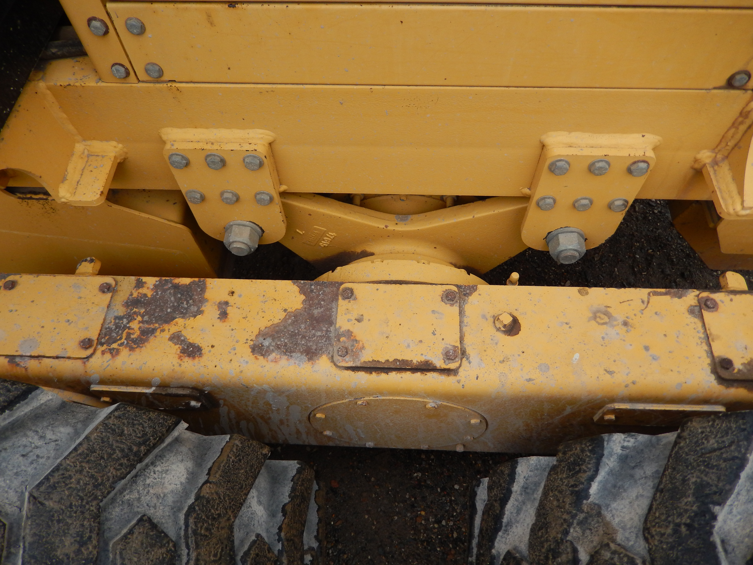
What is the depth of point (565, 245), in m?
1.028
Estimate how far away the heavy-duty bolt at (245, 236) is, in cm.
108.0
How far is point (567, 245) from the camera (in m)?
1.028
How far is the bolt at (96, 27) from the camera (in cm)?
76.9
